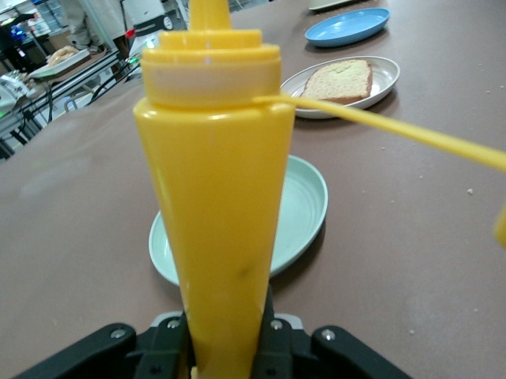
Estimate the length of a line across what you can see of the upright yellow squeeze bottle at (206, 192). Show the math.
Real span ≈ 3.4 cm
Endpoints: (158, 204), (284, 173)
Span in pixels = √((284 − 158)² + (204 − 173)²) = 130 px
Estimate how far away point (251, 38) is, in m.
0.07
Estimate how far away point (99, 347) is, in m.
0.10
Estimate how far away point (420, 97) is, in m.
0.44
